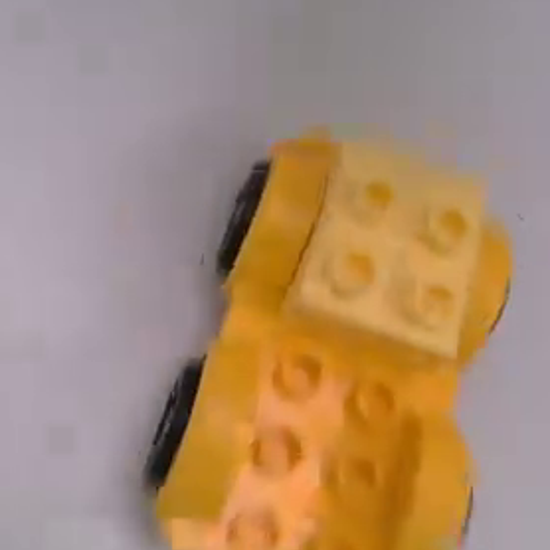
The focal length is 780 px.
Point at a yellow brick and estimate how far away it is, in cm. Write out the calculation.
Position in the image: (386, 266)
Edge pixels: (317, 222), (473, 271)
Span in the image = sqrt((473 - 317)^2 + (271 - 222)^2) = 164 px
Physical span ≈ 3.2 cm
Distance = focal length * physical span / span in the image = 780 * 3.2 / 164 = 15.2 cm
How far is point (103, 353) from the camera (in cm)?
16.8
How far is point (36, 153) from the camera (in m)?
0.179
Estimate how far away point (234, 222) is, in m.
0.173
